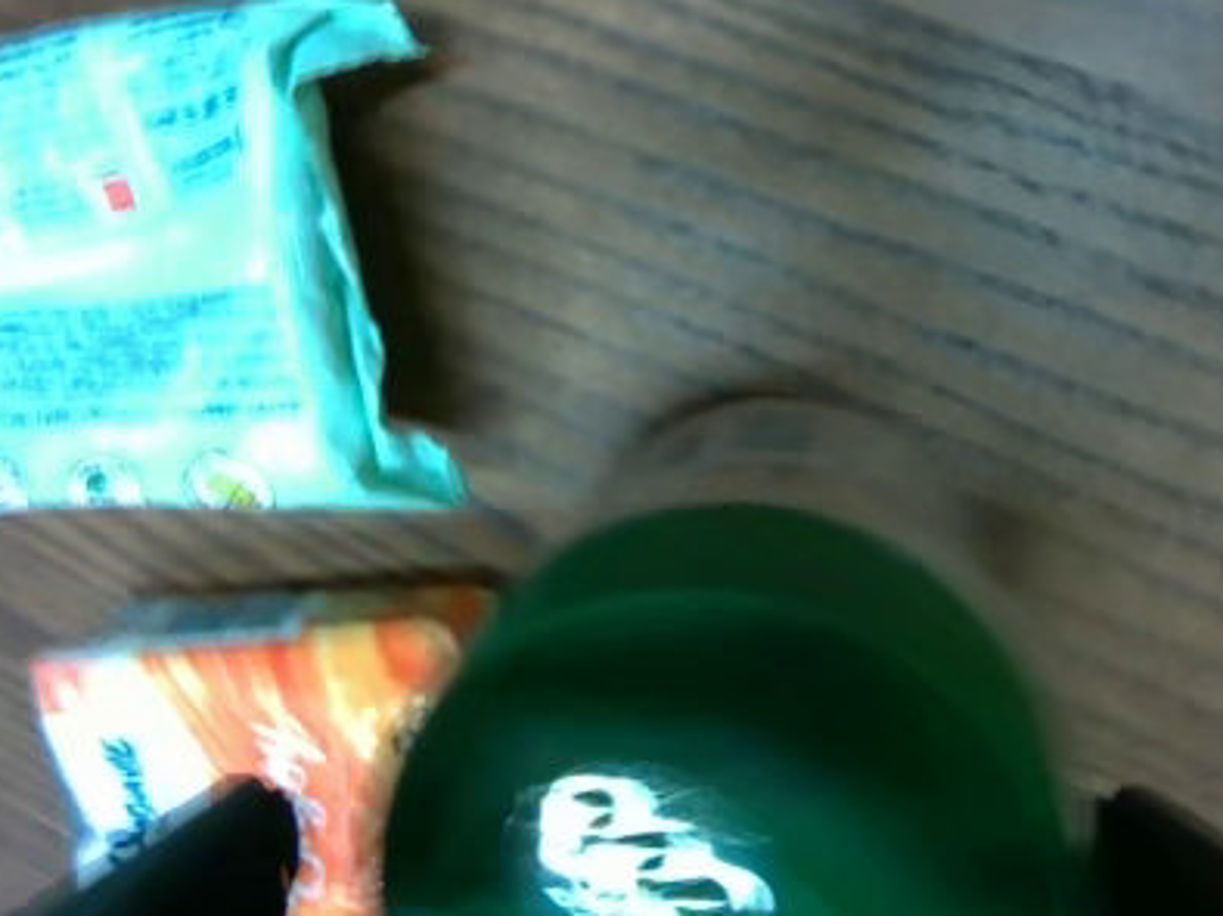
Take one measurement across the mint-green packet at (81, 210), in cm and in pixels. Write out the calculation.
Physical size ≈ 6.6 cm
Edges: (64, 25), (109, 505)
Apparent size = √((109 - 64)² + (505 - 25)²) = 482 px
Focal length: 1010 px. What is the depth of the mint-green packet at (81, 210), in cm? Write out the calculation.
Depth = focal length · physical size / apparent size = 1010 · 6.6 / 482 = 13.8 cm
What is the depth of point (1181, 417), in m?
0.154
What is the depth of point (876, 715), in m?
0.081
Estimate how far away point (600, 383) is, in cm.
16.4
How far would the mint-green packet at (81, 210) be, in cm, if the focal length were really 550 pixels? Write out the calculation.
Depth = focal length · physical size / apparent size = 550 · 6.6 / 482 = 7.5 cm
